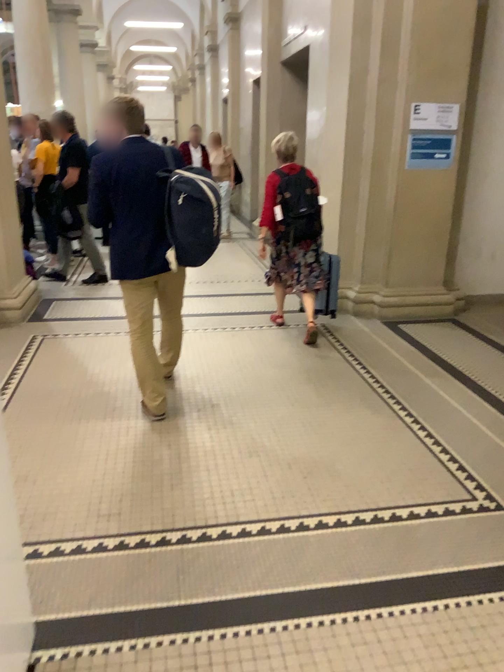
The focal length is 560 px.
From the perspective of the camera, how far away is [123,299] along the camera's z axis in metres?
3.07

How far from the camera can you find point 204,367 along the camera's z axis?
390cm

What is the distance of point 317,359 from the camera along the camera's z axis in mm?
4102

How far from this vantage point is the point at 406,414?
3.27m

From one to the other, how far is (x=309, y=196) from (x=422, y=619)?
10.00 feet

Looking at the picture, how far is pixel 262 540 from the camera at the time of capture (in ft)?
7.28

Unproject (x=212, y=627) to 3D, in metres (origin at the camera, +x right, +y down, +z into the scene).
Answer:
(-0.13, 0.95, 1.81)

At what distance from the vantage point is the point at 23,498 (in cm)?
244

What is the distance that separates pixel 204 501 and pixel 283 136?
9.37 feet

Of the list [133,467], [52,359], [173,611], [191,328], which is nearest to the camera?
[173,611]

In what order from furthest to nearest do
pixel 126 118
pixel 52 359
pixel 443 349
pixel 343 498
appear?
pixel 443 349 > pixel 52 359 > pixel 126 118 > pixel 343 498

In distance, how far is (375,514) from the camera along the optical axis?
7.79 feet

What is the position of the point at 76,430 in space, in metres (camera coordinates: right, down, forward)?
(-0.96, 0.52, 3.03)

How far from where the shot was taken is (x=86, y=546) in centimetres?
217

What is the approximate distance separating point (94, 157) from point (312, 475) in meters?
1.92

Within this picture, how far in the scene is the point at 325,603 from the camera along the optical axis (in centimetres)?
191

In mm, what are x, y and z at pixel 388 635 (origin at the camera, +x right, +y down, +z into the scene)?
(434, 966, 1794)

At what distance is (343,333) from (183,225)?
223 centimetres

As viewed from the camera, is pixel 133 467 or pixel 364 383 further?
pixel 364 383

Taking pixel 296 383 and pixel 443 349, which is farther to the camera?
pixel 443 349

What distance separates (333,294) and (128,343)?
1778 millimetres

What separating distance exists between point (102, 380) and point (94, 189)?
1.35 m

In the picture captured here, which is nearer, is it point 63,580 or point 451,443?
point 63,580
